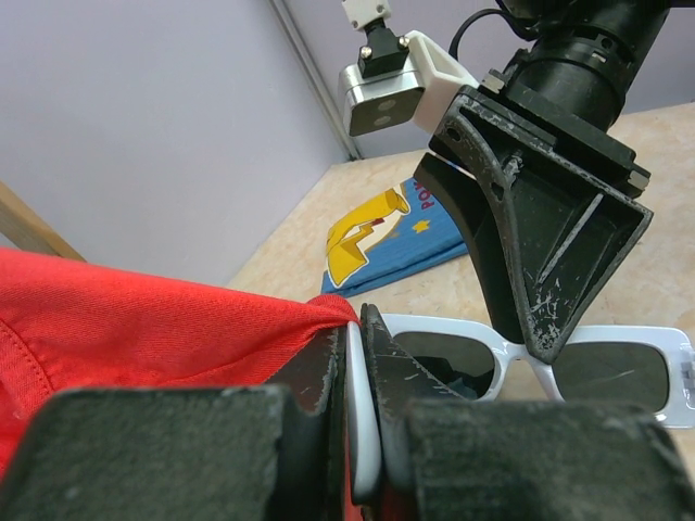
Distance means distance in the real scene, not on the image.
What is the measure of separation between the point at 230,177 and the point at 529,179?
66.4 cm

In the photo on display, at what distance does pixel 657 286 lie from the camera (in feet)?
1.269

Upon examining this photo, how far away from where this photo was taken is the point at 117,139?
619 millimetres

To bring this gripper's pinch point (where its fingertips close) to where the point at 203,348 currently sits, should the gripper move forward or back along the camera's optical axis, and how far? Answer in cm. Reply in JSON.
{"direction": "back", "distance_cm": 2.1}

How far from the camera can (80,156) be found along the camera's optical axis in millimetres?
583

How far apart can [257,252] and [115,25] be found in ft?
1.365

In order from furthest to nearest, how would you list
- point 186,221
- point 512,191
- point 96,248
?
1. point 186,221
2. point 96,248
3. point 512,191

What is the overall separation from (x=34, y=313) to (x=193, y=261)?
24.43 inches

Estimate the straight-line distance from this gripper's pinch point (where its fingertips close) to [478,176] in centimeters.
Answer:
9.4

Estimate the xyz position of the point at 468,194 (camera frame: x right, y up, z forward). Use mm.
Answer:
(63, 36, 231)

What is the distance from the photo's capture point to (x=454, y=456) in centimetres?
3.1

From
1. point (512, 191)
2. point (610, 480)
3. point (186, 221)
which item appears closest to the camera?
point (610, 480)

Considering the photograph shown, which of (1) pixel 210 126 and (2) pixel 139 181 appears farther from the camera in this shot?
(1) pixel 210 126

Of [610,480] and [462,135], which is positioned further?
[462,135]

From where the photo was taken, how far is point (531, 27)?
8.84 inches

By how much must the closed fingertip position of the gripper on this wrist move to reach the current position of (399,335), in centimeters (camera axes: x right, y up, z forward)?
(2.1, -1.6, 5.1)

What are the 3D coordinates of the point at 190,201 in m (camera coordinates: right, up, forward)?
(-0.274, 0.101, 0.712)

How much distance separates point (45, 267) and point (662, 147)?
637mm

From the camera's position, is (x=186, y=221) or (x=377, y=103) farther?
(x=186, y=221)

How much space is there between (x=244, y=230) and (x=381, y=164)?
0.302m

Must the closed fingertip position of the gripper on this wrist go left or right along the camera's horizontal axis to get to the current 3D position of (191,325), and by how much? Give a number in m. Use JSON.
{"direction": "left", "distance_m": 0.049}

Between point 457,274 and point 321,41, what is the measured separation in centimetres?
59.2

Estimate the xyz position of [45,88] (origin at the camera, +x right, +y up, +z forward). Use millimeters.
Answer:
(-402, 225, 547)

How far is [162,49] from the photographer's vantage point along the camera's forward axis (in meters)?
0.667

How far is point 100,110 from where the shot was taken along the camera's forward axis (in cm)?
59.9

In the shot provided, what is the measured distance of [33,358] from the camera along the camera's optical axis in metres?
0.128

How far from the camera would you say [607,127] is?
0.208 metres
